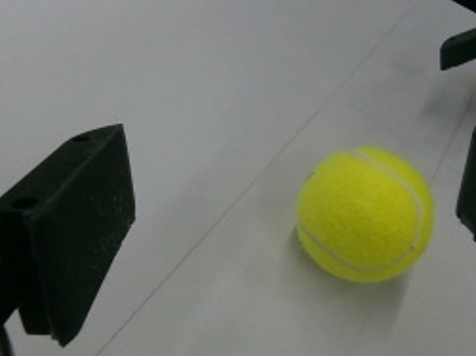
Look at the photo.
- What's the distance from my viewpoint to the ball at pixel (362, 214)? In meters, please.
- 0.177 meters
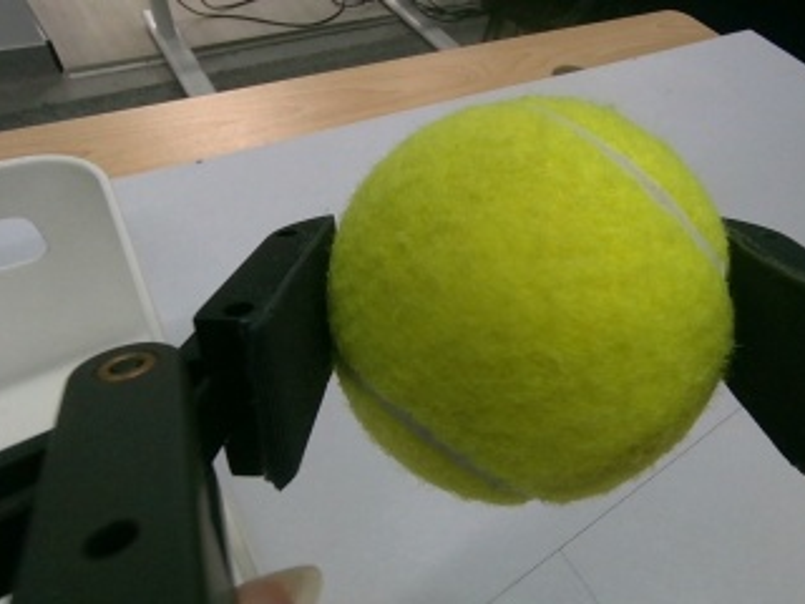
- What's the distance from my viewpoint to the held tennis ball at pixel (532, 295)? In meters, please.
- 0.076 meters
